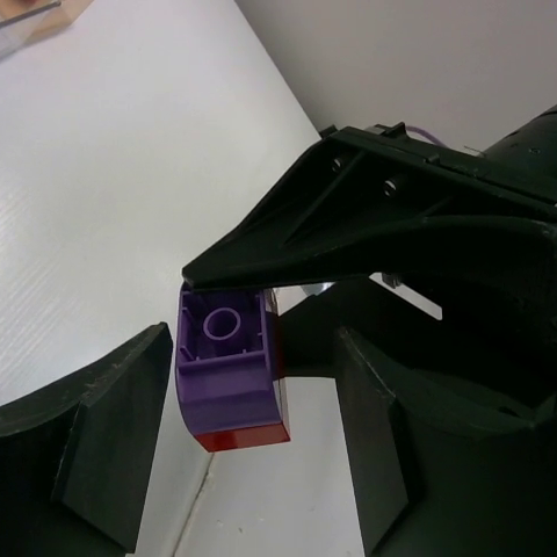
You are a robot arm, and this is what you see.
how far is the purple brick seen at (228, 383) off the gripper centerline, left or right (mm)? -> left: 7 millimeters
